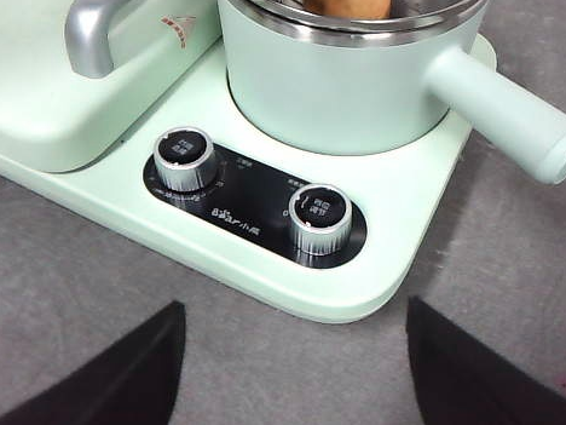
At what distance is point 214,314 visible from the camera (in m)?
0.33

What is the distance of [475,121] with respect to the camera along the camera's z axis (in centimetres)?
27.2

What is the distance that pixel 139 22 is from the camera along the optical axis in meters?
0.34

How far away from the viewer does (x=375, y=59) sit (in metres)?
0.27

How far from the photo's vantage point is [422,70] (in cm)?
28.0

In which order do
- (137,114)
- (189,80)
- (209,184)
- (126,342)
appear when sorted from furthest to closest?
(189,80), (137,114), (209,184), (126,342)

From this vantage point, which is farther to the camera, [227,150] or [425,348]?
[227,150]

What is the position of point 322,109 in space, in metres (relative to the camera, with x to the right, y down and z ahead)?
(0.022, -0.057, 0.297)

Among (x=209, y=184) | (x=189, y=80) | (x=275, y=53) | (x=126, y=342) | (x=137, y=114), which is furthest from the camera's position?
(x=189, y=80)

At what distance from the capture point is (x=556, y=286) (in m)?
0.34

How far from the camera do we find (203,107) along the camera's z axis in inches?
13.79

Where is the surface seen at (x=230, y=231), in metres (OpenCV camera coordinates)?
(-0.028, 0.010, 0.293)

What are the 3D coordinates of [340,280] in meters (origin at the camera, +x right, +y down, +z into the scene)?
(0.029, 0.034, 0.276)

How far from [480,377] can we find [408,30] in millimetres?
209

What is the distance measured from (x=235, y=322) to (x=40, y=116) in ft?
0.52

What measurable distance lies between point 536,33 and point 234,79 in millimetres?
307

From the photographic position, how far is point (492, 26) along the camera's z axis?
0.49 metres

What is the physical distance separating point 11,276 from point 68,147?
9.7 centimetres

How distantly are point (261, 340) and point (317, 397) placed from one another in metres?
0.04

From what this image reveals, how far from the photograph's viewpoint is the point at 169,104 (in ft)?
1.15

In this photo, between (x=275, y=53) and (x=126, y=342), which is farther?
(x=275, y=53)

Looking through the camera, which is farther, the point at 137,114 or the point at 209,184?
the point at 137,114

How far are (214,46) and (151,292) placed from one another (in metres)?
0.17
